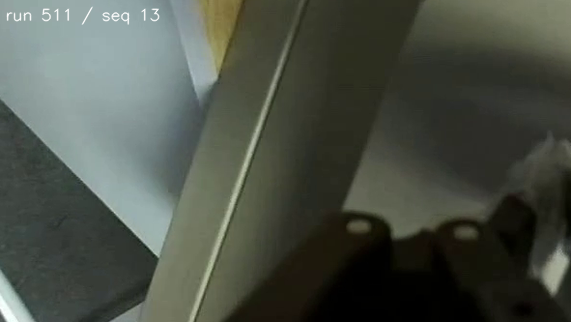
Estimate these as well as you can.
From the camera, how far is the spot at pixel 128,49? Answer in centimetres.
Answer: 46.3 cm
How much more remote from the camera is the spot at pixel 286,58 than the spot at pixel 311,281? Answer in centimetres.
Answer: 20.6 cm
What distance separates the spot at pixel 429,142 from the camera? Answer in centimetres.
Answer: 20.8 cm
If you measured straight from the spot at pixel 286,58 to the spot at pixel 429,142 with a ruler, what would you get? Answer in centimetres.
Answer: 12.3 cm
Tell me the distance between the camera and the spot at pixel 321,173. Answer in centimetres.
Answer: 29.0 cm
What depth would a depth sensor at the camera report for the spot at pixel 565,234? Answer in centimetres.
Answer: 12.2 cm
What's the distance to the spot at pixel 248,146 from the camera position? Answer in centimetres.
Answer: 33.0 cm
